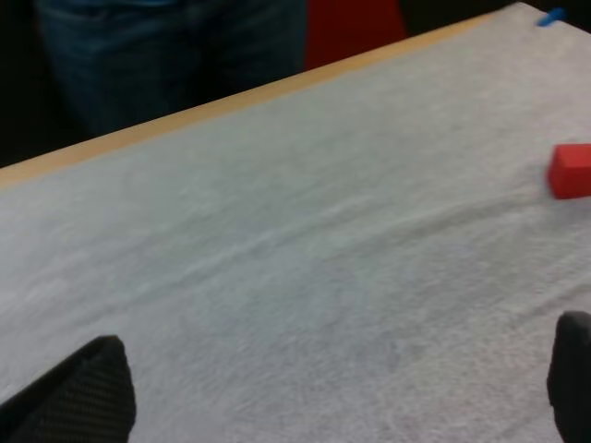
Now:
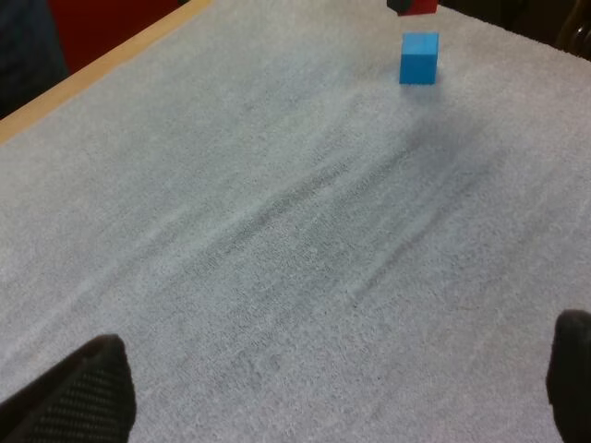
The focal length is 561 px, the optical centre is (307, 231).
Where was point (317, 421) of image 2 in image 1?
[443, 418]
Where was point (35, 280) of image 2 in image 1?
[229, 220]
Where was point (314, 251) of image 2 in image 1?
[484, 266]
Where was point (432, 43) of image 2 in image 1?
out of view
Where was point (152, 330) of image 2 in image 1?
[312, 288]
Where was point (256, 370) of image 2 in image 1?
[396, 353]
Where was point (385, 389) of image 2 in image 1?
[524, 415]
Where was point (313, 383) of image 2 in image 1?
[449, 383]
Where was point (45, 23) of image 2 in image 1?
[298, 26]
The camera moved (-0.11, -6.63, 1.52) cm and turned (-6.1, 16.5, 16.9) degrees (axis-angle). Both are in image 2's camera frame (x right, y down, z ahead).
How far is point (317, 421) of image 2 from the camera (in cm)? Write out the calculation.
In image 1: (443, 418)
Lens distortion: small
With the camera's turn undone = (443, 418) rotated by (6.1, -16.5, -16.9) degrees = (316, 327)
Disparity in y = 327 - 421 = -94 px
Pixels from centre = 327 - 231 = 96 px
Depth = (focal length * move down - pixels from centre * move ahead) / disparity = (561 * (-6.63) - 96 * 1.52) / (-94) = (-3719.43 - 145.92) / (-94) = -3865.35 / (-94) = 41.1 cm
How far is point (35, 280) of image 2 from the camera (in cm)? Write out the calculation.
In image 1: (229, 220)
Lens distortion: small
With the camera's turn undone = (229, 220) rotated by (6.1, -16.5, -16.9) degrees = (45, 208)
Disparity in y = 208 - 280 = -72 px
Pixels from centre = 208 - 231 = -23 px
Depth = (focal length * move down - pixels from centre * move ahead) / disparity = (561 * (-6.63) - (-23) * 1.52) / (-72) = (-3719.43 - (-34.96)) / (-72) = -3684.47 / (-72) = 51.2 cm
